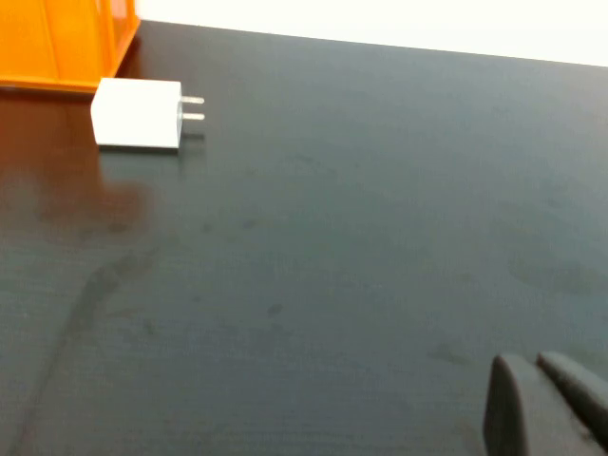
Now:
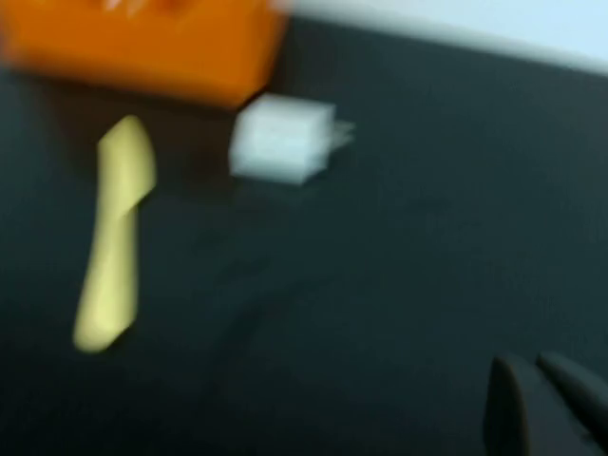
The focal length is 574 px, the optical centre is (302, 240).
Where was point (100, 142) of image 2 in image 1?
out of view
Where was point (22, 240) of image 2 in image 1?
out of view
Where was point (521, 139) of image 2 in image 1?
[360, 112]
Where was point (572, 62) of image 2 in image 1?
[392, 60]
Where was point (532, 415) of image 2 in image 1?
on the gripper
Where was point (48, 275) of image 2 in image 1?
out of view
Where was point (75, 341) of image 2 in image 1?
out of view
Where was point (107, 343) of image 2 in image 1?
out of view
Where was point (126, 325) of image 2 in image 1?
out of view
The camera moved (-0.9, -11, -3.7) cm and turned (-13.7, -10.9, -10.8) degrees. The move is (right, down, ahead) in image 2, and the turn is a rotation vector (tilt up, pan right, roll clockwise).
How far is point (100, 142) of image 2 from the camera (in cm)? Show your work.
Match in image 1: out of view, so can't triangulate
Depth ≈ 39.9 cm
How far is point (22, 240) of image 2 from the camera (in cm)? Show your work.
Match in image 1: out of view, so can't triangulate
Depth ≈ 35.1 cm
